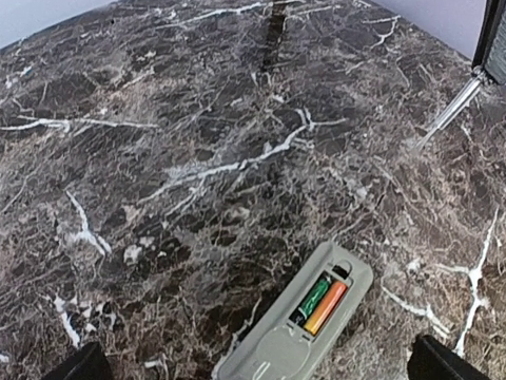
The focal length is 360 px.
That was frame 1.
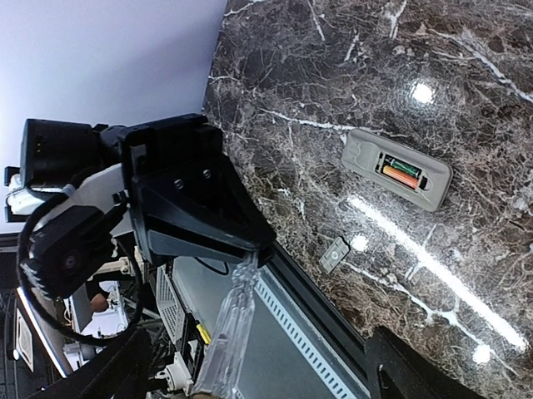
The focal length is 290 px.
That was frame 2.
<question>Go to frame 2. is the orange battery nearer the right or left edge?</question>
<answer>right</answer>
